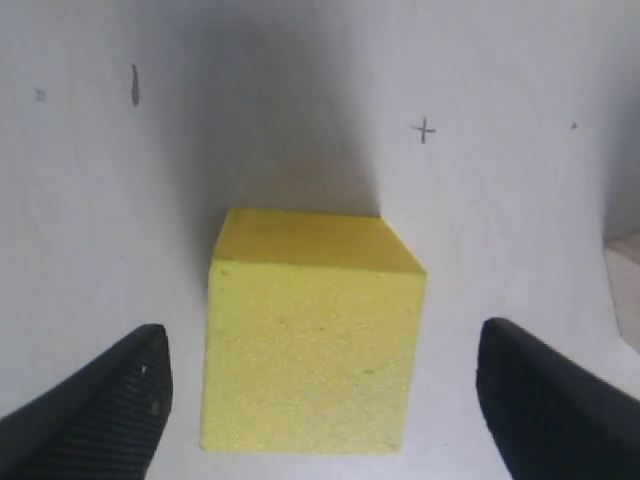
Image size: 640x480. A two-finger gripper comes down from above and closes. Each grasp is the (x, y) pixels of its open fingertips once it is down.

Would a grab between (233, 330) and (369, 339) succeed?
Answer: No

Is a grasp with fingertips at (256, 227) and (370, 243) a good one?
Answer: No

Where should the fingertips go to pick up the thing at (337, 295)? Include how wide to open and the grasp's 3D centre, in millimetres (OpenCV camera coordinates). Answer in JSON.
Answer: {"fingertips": [[172, 358], [427, 311]], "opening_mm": 89, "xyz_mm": [-6, 39, 170]}

